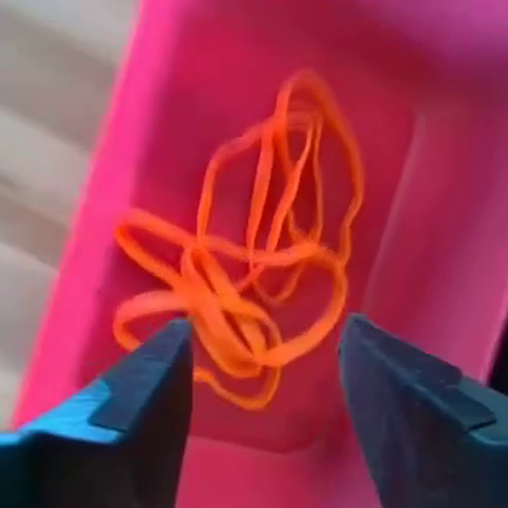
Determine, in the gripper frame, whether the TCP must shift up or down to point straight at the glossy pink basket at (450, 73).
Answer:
up
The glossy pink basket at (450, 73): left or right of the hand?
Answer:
right
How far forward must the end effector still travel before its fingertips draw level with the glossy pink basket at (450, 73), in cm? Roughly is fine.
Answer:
9
